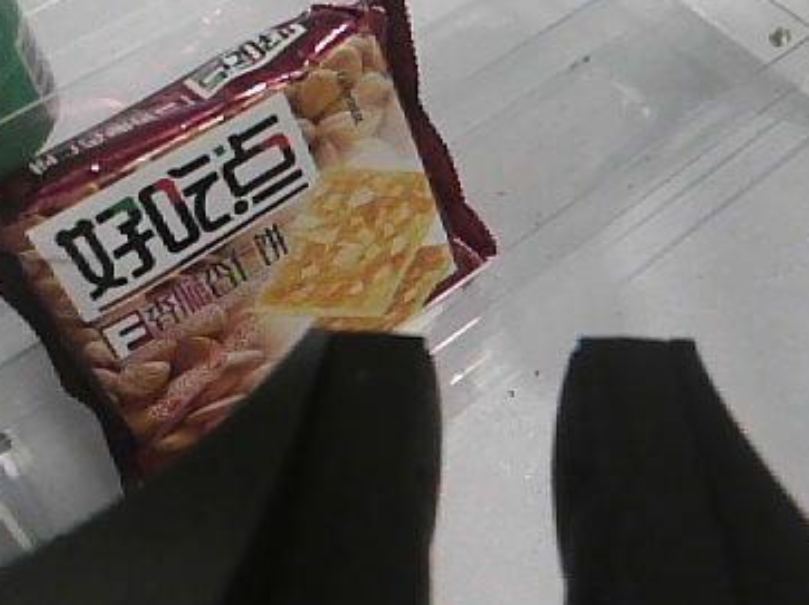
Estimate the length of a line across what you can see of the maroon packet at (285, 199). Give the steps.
True size: about 13.5 cm
Opposite edges: (44, 345), (425, 116)
Size in pixels = sqrt((425 - 44)^2 + (345 - 116)^2) = 445 px
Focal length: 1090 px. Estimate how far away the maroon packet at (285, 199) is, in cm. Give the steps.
Depth = focal length * true size / size in pixels = 1090 * 13.5 / 445 = 33.1 cm
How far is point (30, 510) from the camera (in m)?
0.373
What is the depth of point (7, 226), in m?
0.293
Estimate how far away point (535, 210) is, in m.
0.448
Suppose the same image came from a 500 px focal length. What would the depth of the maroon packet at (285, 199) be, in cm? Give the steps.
Depth = focal length * true size / size in pixels = 500 * 13.5 / 445 = 15.2 cm
